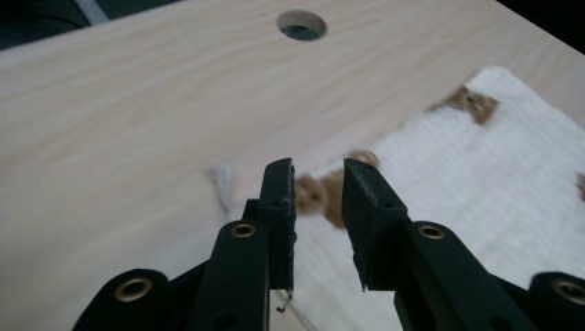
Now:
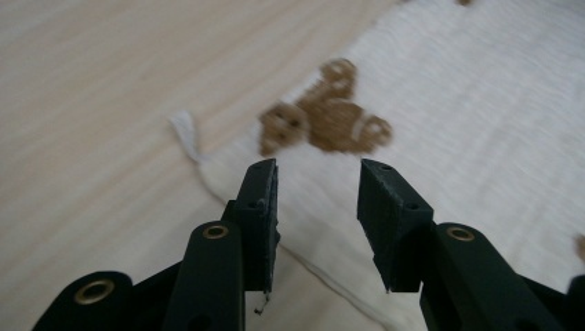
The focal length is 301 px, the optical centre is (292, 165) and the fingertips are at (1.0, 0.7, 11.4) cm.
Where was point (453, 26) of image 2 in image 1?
[467, 142]
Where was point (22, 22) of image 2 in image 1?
[99, 97]
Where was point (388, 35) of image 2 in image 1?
[411, 139]
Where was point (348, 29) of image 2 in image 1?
[379, 128]
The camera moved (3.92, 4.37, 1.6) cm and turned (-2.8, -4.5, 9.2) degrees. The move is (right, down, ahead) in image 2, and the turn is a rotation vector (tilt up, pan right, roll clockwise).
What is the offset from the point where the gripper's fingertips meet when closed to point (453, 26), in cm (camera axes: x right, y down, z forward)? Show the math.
Match in image 1: (467, 142)
Lens distortion: small
Corrected for the turn = (467, 142) rotated by (2.8, 4.5, -9.2) degrees = (494, 94)
Parallax in y = 94 - 26 = 68 px
Pixels from centre = 94 - 165 = -71 px
Depth = (focal length · move down - pixels from centre · move ahead) / parallax = (301 · 4.37 - (-71) · 1.6) / 68 = (1315.37 - (-113.6)) / 68 = 1428.97 / 68 = 21.0 cm
Right of the camera = (x - centre x) · depth / focal length = (453 - 292) · 21.0 / 301 = 11.2 cm
Down from the camera = (y - centre y) · depth / focal length = (26 - 165) · 21.0 / 301 = -9.7 cm
Offset = (right, down, depth) - fingertips = (11.2, -9.7, 21.0) - (1.0, 0.7, 11.4) = (10.2, -10.4, 9.6) cm
Would the fingertips close on that exact spot? no
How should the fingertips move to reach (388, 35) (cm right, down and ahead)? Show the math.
Match in image 1: (411, 139)
Lens distortion: small
Corrected for the turn = (411, 139) rotated by (2.8, 4.5, -9.2) degrees = (433, 102)
Parallax in y = 102 - 35 = 67 px
Pixels from centre = 102 - 165 = -63 px
Depth = (focal length · move down - pixels from centre · move ahead) / parallax = (301 · 4.37 - (-63) · 1.6) / 67 = (1315.37 - (-100.8)) / 67 = 1416.17 / 67 = 21.1 cm
Right of the camera = (x - centre x) · depth / focal length = (388 - 292) · 21.1 / 301 = 6.7 cm
Down from the camera = (y - centre y) · depth / focal length = (35 - 165) · 21.1 / 301 = -9.1 cm
Offset = (right, down, depth) - fingertips = (6.7, -9.1, 21.1) - (1.0, 0.7, 11.4) = (5.7, -9.8, 9.7) cm
Would the fingertips close on that exact spot? no
